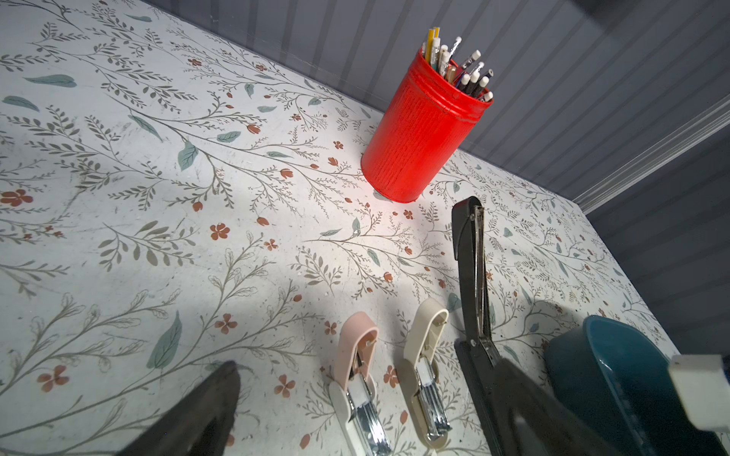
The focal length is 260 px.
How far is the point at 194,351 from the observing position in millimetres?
178

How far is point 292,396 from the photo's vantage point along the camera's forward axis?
0.620ft

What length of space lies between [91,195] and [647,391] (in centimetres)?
63.3

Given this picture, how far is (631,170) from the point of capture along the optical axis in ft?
2.208

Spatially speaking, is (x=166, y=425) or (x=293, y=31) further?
(x=293, y=31)

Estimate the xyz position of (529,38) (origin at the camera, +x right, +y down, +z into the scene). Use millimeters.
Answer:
(293, -318, 458)

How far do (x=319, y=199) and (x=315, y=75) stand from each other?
0.311 meters

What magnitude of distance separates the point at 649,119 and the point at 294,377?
869mm

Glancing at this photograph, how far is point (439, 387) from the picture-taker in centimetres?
24.4

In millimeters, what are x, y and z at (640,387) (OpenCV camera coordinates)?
(359, 193, 333)

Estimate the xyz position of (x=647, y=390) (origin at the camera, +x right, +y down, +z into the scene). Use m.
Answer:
(0.362, 0.194, 0.328)

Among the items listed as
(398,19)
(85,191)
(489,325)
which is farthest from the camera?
(398,19)

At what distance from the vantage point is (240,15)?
424mm

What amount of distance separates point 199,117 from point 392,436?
0.360 m

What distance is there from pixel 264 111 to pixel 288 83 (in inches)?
3.83

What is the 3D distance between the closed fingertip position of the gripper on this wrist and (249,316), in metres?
0.146

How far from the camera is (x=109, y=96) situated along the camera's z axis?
0.851ft

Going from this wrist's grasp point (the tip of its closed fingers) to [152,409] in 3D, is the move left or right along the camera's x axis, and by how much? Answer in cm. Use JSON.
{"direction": "left", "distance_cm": 12.8}

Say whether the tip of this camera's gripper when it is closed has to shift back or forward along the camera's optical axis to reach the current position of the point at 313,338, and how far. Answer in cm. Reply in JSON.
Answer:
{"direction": "forward", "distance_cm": 12.4}

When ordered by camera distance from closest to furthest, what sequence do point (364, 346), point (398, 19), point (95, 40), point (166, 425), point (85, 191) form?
point (166, 425), point (364, 346), point (85, 191), point (95, 40), point (398, 19)

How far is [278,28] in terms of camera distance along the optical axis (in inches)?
17.27

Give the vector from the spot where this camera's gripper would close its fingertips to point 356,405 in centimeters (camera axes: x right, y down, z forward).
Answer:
(-0.6, 7.0, 9.2)

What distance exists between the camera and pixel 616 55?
0.482 metres

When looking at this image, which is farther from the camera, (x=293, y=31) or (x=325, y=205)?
(x=293, y=31)

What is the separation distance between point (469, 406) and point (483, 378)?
28mm

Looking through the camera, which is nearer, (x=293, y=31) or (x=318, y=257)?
(x=318, y=257)

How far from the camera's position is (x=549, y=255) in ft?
1.590
